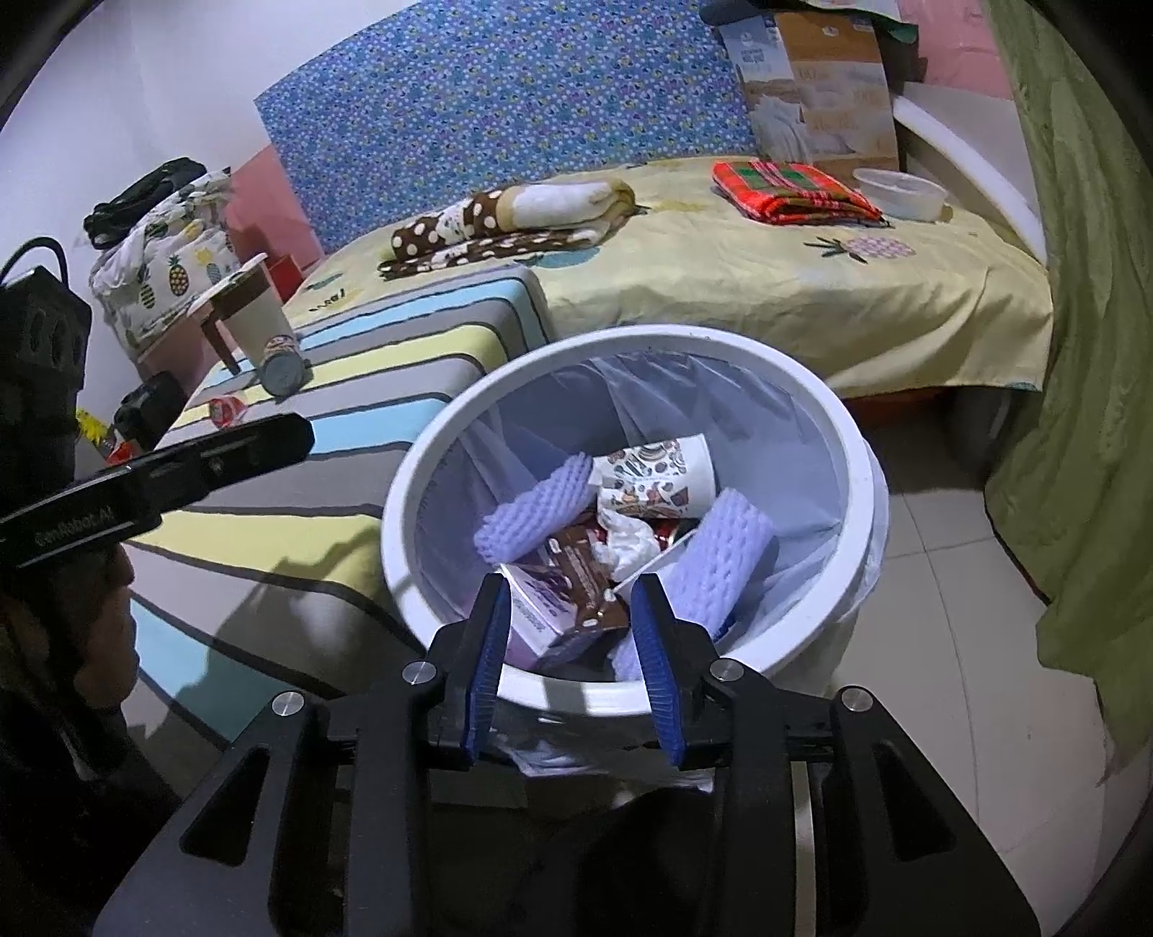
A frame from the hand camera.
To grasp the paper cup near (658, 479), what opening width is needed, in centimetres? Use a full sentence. The true width of the paper cup near (658, 479) is 5.1 centimetres.
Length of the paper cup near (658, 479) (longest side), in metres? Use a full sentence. The estimate for the length of the paper cup near (658, 479) is 0.079 metres.
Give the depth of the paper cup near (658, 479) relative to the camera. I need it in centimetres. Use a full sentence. Looking through the camera, the paper cup near (658, 479) is about 28.8 centimetres away.
